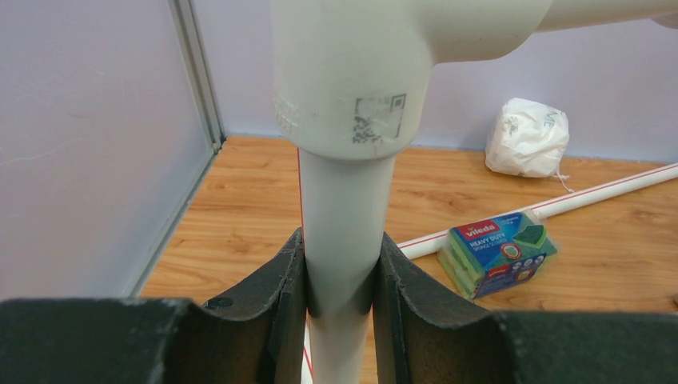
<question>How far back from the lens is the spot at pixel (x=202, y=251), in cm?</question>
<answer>48.7 cm</answer>
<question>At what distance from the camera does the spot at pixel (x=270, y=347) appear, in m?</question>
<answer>0.061 m</answer>
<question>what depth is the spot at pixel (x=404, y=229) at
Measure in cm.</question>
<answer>52.6 cm</answer>
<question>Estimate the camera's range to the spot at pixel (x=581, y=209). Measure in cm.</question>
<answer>56.4 cm</answer>
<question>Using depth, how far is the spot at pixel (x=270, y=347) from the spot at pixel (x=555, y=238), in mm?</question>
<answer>563 mm</answer>
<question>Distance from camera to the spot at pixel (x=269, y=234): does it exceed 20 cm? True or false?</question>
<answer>True</answer>
